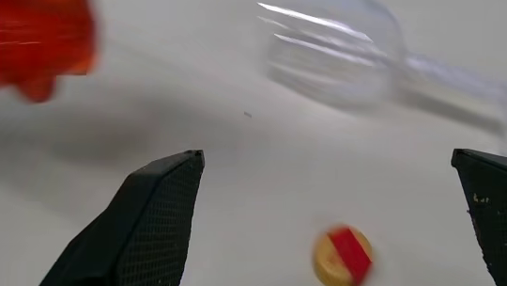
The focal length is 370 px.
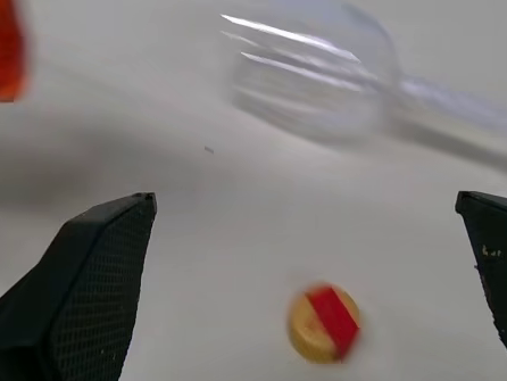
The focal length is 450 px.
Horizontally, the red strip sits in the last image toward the right.
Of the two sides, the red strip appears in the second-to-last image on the right.
